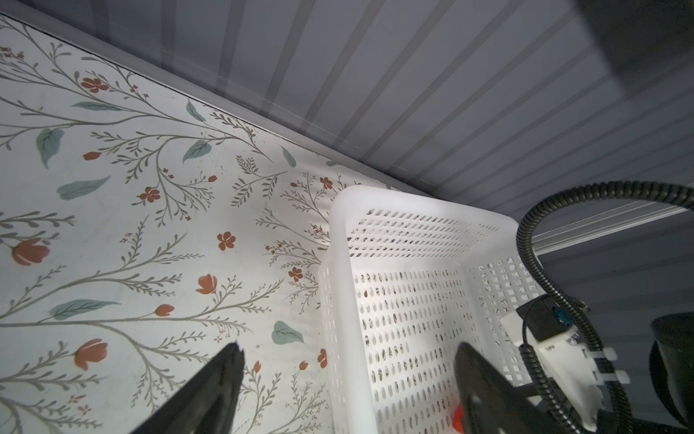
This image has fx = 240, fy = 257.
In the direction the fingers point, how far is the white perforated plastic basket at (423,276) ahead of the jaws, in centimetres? Along where the gripper points, the separation between its tips and the white perforated plastic basket at (423,276) is 22.0 cm.
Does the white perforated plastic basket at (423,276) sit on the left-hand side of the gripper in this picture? nope
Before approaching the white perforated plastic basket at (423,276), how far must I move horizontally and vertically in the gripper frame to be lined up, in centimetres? The sideways and vertical offset from the gripper's axis to the white perforated plastic basket at (423,276) is 11.2 cm right and 14.7 cm down.
